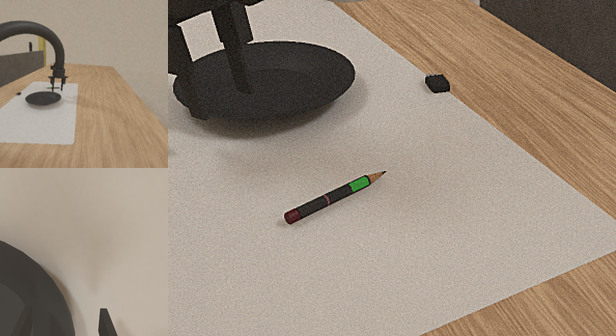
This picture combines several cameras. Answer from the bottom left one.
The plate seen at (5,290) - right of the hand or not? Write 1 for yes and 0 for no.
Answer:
0
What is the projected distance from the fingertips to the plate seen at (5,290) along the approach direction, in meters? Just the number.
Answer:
0.034
